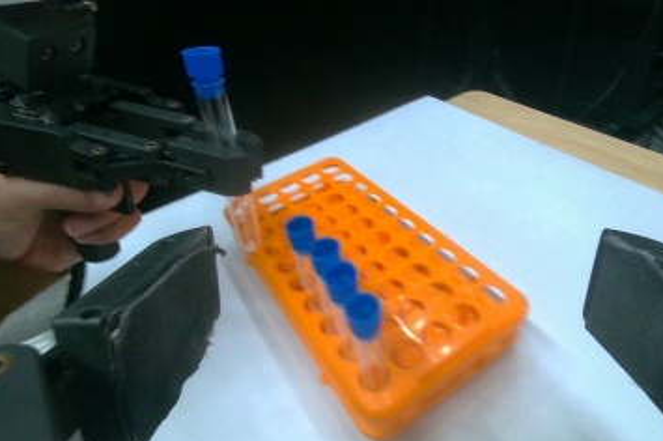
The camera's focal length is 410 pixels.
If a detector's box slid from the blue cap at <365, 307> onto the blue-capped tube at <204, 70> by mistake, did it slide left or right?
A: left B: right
A

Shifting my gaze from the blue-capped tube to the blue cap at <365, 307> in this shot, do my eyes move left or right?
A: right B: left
A

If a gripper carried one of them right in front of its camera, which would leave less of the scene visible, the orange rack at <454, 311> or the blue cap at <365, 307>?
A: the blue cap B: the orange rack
B

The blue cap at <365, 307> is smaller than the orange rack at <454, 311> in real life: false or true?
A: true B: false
A

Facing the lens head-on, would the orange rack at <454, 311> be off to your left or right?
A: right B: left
B

